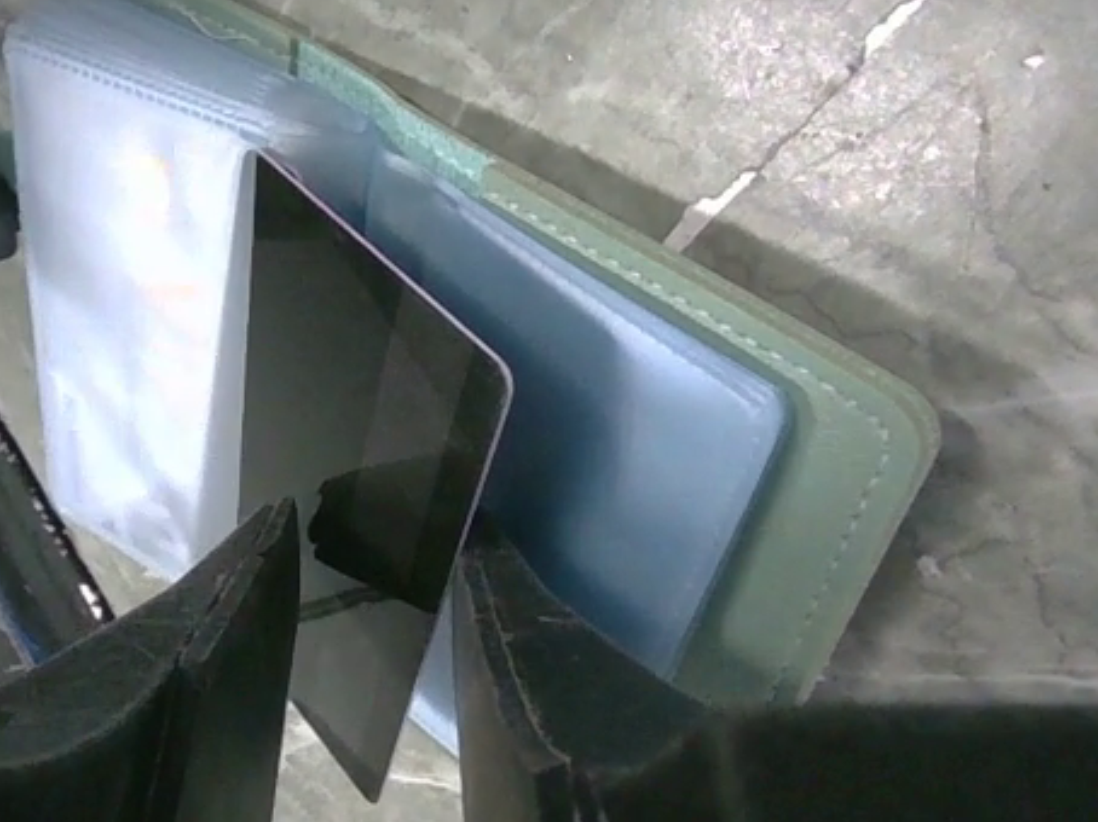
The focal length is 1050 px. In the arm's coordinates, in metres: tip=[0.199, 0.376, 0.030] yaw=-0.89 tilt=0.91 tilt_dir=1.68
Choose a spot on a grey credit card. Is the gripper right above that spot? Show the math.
Grey credit card: pixel (373, 383)
Going straight down, the gripper lands at: (370, 528)
Gap right in the image ~ 0.005 m
Gap up in the image ~ 0.025 m
Image right, in the arm's axes = (cos(yaw), sin(yaw)) = (cos(-0.89), sin(-0.89)) = (0.629, -0.777)
Image up, in the arm's axes = (-sin(yaw), cos(yaw)) = (0.777, 0.629)
Move = gap right * image right + gap up * image up = 0.005 * (0.629, -0.777) + 0.025 * (0.777, 0.629) = (0.023, 0.012) m
Target = tip + move = (0.199, 0.376) + (0.023, 0.012) = (0.222, 0.388) m
Distance to move = sqrt(0.023**2 + 0.012**2) = 0.026 m
Lined up (within 0.02 m)? 0.026 >= 0.02, so no
